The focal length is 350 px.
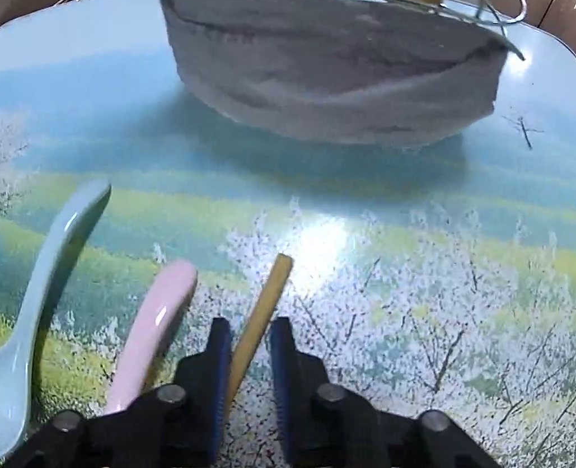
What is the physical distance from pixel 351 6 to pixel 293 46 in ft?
0.08

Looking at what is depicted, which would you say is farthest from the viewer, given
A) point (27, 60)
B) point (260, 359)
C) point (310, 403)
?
point (27, 60)

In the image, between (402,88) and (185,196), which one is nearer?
(402,88)

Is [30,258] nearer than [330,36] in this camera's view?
No

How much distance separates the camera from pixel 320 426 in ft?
0.24

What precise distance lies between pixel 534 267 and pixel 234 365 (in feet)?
0.48

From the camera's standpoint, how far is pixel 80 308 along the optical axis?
131 mm

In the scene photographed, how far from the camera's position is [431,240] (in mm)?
142

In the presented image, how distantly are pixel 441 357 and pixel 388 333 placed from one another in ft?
0.09

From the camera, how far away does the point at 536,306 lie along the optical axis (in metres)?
0.13

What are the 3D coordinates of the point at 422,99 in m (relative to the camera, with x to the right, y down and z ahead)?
(0.047, -0.046, 0.106)

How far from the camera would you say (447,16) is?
0.274ft

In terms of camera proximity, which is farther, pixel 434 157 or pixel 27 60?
pixel 27 60

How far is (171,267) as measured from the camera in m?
0.13

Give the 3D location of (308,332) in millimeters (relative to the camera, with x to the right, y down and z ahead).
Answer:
(8, 38, 130)

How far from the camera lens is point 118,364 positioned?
4.42 inches

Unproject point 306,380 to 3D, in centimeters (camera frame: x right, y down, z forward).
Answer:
(0.6, 4.0, 8.8)

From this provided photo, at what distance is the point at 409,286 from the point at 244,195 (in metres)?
0.08

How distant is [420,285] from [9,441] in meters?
0.19

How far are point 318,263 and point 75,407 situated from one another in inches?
4.93

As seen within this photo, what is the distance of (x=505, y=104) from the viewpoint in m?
0.17

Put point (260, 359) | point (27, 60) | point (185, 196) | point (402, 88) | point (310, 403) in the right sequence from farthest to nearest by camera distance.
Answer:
point (27, 60)
point (185, 196)
point (260, 359)
point (402, 88)
point (310, 403)

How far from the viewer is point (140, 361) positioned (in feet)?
0.37
